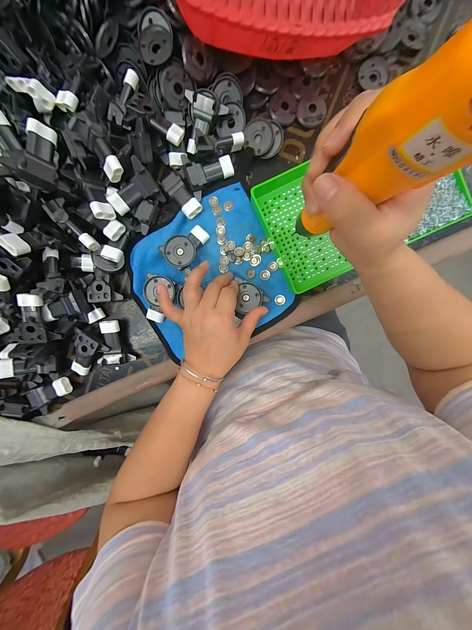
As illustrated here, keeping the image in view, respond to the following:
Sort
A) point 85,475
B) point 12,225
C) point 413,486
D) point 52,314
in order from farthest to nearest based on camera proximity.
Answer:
1. point 85,475
2. point 52,314
3. point 12,225
4. point 413,486

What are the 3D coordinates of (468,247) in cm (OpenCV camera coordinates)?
(31.7, -9.2, 29.3)

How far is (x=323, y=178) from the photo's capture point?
0.126 meters

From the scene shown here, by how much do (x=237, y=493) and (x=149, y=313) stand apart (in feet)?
0.777

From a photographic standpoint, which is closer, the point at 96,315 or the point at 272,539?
the point at 272,539

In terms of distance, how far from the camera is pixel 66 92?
26.2 centimetres

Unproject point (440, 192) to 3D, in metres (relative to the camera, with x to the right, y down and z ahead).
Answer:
(0.254, -0.152, 0.268)

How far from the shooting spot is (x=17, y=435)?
0.308m

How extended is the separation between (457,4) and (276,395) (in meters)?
0.574

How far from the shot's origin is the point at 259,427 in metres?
0.241

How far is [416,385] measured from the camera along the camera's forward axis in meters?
0.269

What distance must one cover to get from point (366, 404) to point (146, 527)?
263 mm

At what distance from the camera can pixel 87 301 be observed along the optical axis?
29.9cm

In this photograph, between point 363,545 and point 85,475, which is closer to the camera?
point 363,545

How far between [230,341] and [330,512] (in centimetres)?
16.6

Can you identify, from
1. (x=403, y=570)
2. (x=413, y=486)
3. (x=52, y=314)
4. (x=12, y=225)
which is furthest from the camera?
(x=52, y=314)

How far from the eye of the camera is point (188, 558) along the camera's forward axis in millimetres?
172

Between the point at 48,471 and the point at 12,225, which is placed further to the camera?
the point at 48,471

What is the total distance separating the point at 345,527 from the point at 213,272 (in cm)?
29.2

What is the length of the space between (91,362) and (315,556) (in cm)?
33.7

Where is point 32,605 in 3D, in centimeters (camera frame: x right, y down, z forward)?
(-51.5, 73.5, 54.5)

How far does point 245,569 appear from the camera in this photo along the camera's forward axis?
155 millimetres

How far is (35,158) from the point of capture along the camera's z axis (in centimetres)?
23.0
